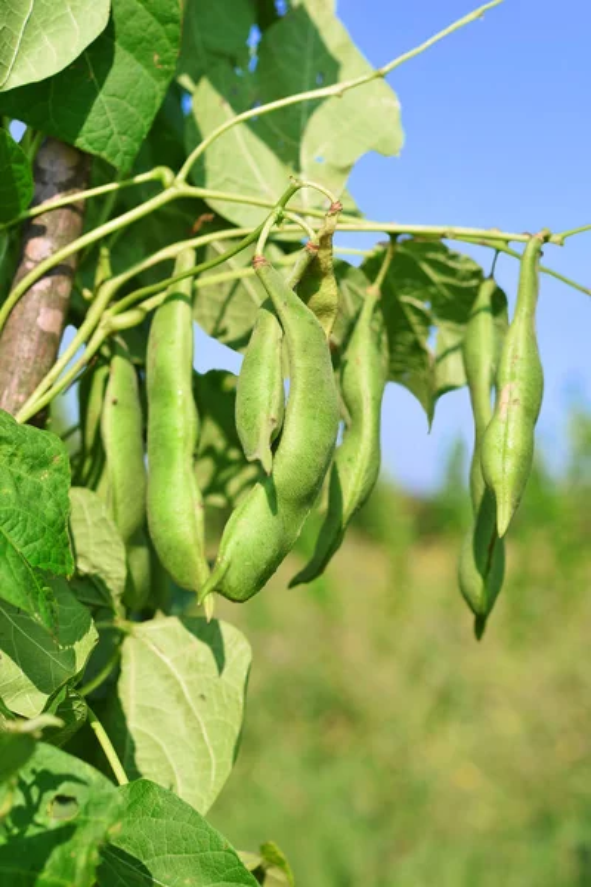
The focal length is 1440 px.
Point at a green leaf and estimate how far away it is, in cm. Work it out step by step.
Location: (182, 704)
Edge pixels: (179, 796), (185, 618)
Size in pixels = √((185 - 179)² + (796 - 618)²) = 178 px
True size ≈ 6.0 cm
Depth = focal length · true size / size in pixels = 1440 · 6.0 / 178 = 48.5 cm
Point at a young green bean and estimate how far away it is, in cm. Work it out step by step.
Location: (485, 516)
Edge pixels: (479, 634), (485, 280)
Size in pixels = √((485 - 479)² + (634 - 280)²) = 354 px
True size ≈ 12.3 cm
Depth = focal length · true size / size in pixels = 1440 · 12.3 / 354 = 50.0 cm
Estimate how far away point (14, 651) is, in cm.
41.5
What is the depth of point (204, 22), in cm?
56.8
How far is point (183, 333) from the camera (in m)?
0.473
